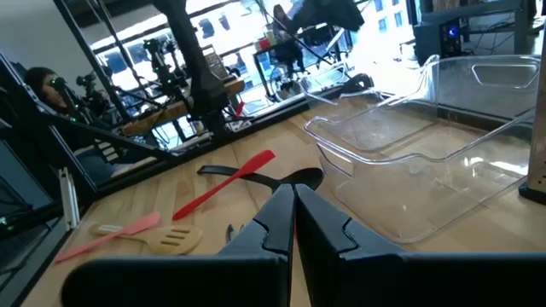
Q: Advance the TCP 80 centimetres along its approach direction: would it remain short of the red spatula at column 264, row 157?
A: No
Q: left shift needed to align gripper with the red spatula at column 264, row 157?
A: Yes
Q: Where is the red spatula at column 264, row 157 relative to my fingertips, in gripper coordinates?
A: 2.4 centimetres to the left, 12.4 centimetres down and 35.5 centimetres forward
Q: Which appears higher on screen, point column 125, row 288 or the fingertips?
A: The fingertips
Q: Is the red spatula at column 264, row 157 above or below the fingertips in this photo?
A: Above
